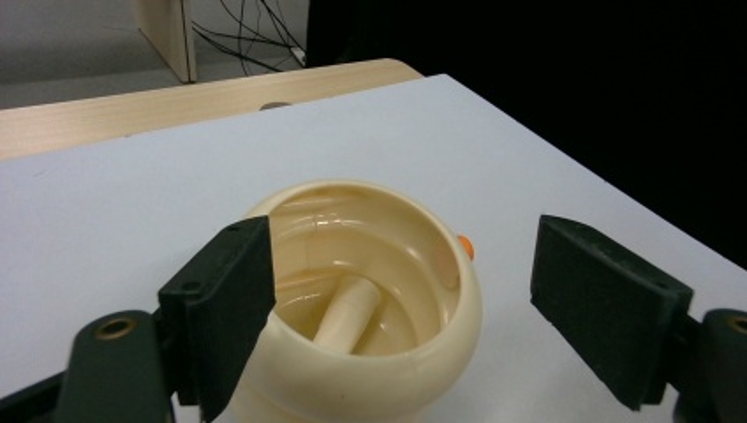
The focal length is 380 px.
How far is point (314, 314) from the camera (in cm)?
21.1
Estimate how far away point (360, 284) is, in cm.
21.1
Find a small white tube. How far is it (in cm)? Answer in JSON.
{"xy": [356, 298], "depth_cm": 21.0}
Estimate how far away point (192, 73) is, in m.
1.621
